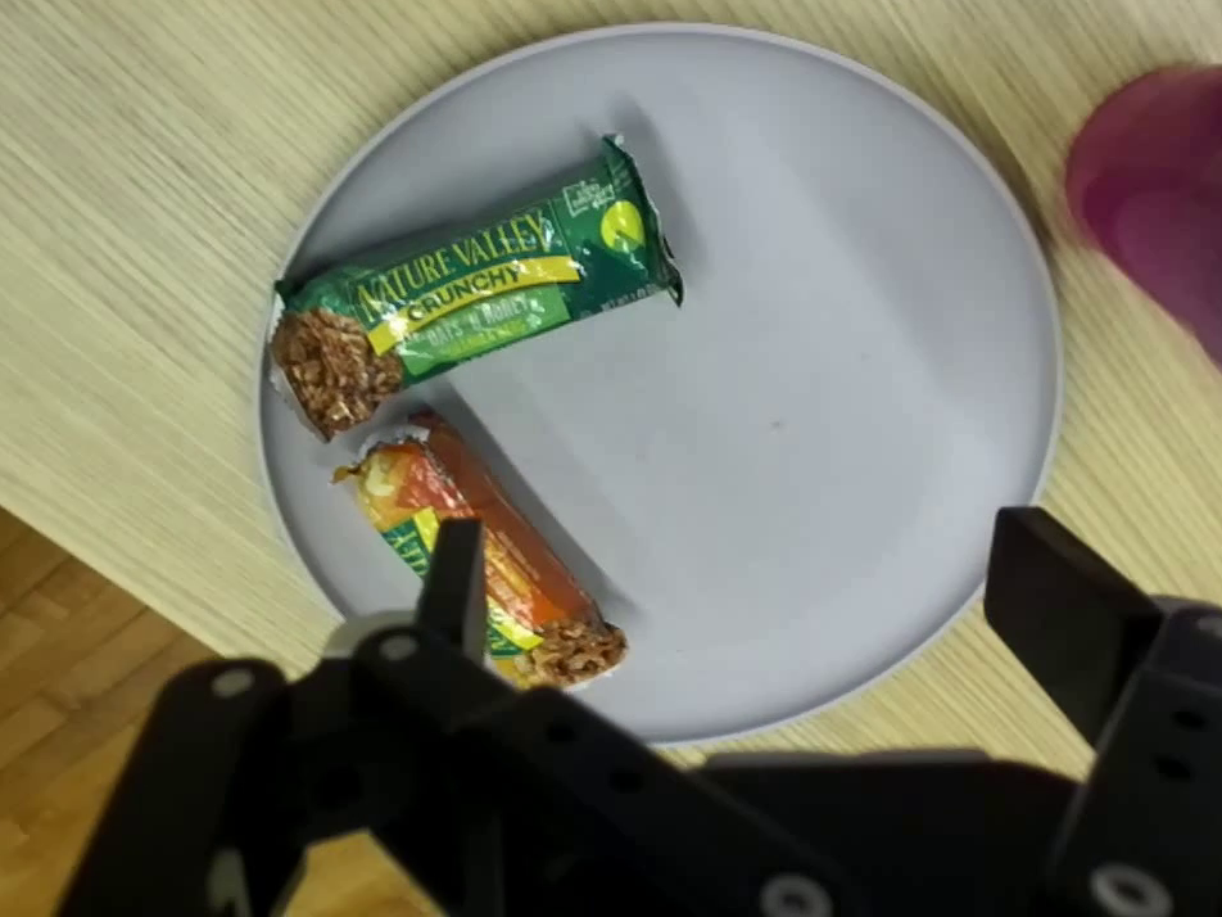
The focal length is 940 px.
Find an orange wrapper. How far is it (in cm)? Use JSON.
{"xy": [425, 482], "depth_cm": 30.1}
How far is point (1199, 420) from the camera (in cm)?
32.0
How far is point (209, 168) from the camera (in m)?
0.290
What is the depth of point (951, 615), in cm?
34.5
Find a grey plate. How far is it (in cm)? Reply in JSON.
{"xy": [761, 450], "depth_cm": 32.6}
